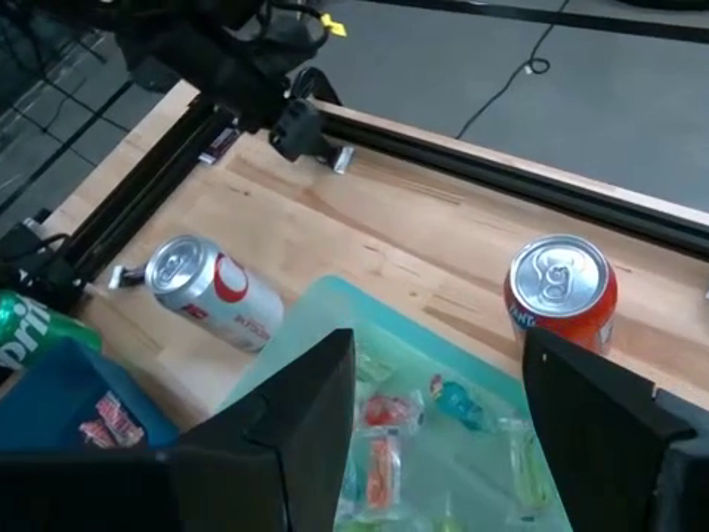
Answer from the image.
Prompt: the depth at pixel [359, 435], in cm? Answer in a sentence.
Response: The depth is 38.0 centimeters.

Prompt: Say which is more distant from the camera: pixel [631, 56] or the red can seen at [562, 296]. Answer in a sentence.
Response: Pixel [631, 56] is more distant.

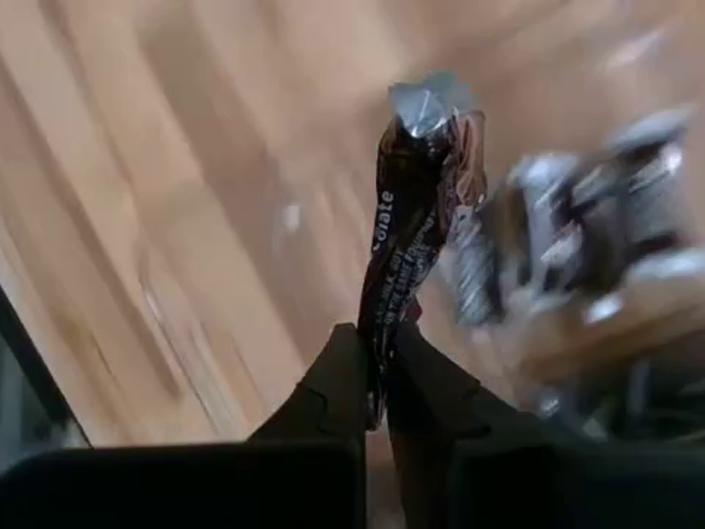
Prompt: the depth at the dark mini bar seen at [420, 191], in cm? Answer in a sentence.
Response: The depth is 9.3 centimeters.

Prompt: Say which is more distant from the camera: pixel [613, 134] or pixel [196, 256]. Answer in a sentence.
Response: Pixel [196, 256] is more distant.

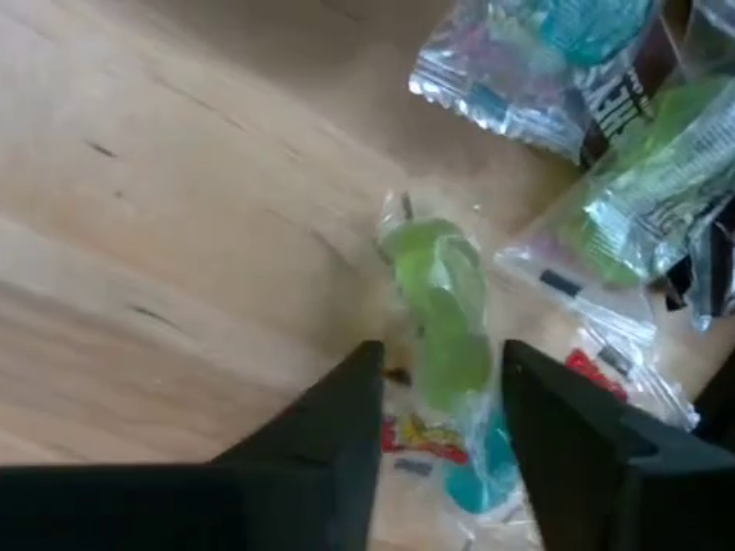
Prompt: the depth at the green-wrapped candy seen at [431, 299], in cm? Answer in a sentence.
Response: The depth is 11.4 centimeters.

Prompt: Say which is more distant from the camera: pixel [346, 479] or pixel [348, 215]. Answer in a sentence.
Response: Pixel [348, 215] is more distant.

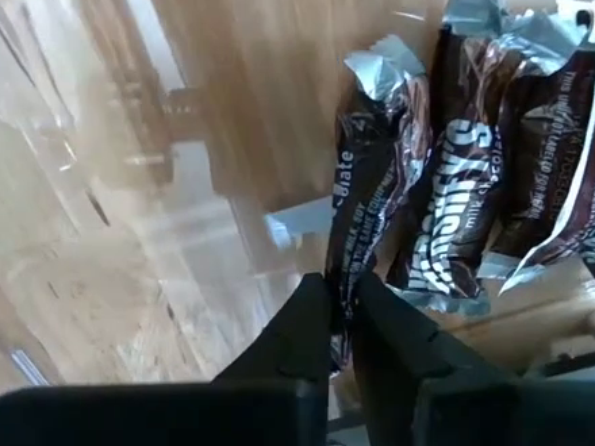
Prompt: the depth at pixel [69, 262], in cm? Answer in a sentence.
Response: The depth is 12.8 centimeters.

